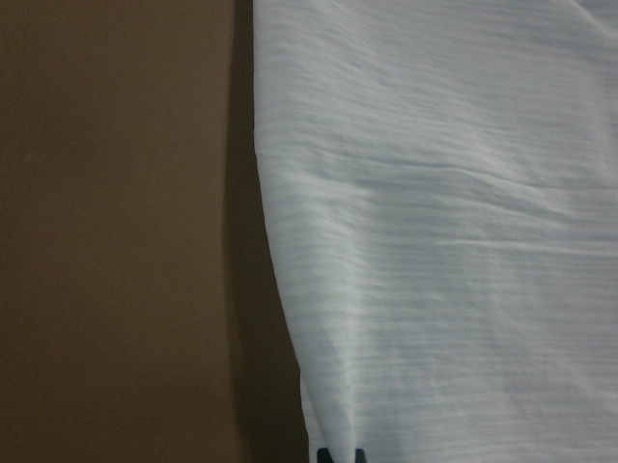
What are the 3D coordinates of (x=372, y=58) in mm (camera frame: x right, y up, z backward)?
(29, 81, -207)

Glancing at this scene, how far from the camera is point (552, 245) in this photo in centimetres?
20.8

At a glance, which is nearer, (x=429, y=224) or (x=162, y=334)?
(x=162, y=334)

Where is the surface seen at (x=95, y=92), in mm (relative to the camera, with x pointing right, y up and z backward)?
(-86, 57, -180)

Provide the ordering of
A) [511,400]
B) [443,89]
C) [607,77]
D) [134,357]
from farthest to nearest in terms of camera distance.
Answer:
[607,77], [443,89], [511,400], [134,357]

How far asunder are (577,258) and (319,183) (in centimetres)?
12.9

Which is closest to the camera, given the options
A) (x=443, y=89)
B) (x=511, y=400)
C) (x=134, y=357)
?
(x=134, y=357)

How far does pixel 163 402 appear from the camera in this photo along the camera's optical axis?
16.1cm

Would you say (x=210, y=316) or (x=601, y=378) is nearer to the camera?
(x=210, y=316)

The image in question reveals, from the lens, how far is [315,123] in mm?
186

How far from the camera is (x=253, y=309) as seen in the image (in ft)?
0.572

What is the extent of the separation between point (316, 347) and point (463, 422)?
72 mm

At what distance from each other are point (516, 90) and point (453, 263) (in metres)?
0.098

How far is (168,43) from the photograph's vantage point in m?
0.191

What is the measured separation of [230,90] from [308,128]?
3.9cm

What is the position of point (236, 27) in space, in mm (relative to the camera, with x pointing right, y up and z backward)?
(-33, 92, -199)

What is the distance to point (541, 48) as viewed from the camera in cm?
23.2

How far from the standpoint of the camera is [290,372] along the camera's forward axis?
6.78 inches

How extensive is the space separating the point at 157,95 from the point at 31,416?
5.01 inches

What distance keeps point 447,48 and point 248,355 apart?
171mm

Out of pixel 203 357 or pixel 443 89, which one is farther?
pixel 443 89

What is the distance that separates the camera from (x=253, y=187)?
7.29 inches

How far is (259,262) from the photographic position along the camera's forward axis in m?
0.179
